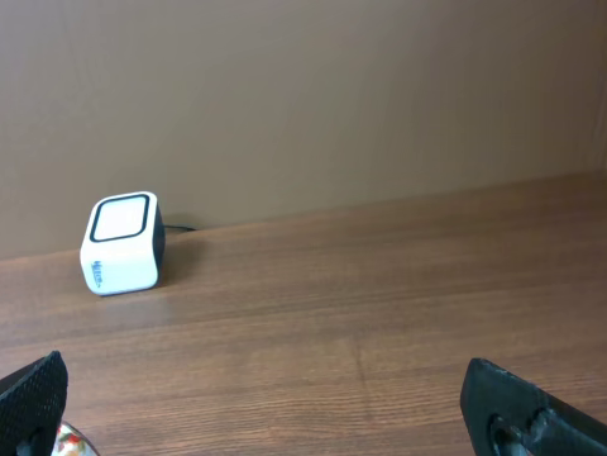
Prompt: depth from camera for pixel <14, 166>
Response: 21.8 inches

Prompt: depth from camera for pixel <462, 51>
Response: 22.3 inches

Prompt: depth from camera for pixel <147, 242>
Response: 18.7 inches

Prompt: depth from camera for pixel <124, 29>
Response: 19.7 inches

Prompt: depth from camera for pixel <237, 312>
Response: 16.9 inches

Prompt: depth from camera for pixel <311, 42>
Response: 21.1 inches

